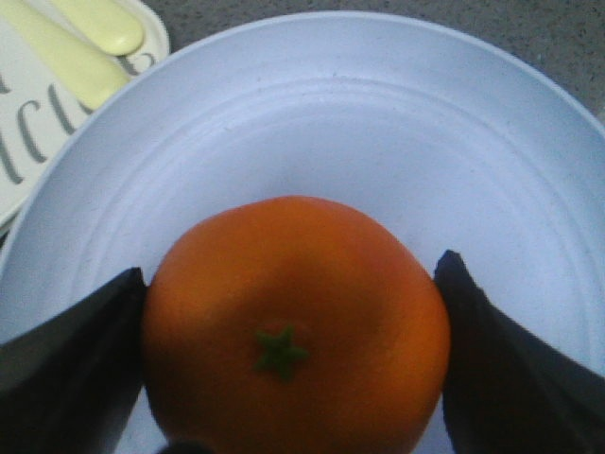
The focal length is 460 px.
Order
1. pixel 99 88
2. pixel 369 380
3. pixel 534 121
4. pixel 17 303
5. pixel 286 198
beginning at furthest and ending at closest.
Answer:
pixel 99 88 → pixel 534 121 → pixel 17 303 → pixel 286 198 → pixel 369 380

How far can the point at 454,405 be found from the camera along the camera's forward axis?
0.10 metres

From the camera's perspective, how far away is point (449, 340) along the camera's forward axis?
0.329ft

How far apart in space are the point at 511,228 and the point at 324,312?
0.382 ft

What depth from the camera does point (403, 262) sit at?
3.96 inches

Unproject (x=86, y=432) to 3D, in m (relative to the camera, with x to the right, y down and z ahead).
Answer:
(-0.037, 0.039, 0.081)

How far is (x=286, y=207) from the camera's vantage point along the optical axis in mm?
103

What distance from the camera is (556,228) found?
17.3 centimetres

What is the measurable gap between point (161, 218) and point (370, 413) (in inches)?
4.75

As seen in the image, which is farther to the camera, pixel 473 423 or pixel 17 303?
pixel 17 303

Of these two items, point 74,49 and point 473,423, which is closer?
point 473,423

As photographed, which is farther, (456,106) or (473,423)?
(456,106)

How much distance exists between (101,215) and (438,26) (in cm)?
14.6

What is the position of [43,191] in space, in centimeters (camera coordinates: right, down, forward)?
(-8.8, -0.5, 15.9)

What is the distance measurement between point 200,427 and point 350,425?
0.03 m

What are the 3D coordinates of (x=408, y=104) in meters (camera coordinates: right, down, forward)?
(0.043, -0.041, 0.190)

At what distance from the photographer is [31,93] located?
0.689ft

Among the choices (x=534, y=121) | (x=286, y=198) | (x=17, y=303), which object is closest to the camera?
(x=286, y=198)

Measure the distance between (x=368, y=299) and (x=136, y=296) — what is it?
0.158 ft

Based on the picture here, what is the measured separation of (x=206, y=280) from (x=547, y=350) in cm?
6.2

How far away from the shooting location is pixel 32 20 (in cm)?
22.0

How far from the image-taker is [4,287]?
150mm

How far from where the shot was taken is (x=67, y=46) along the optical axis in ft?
0.70
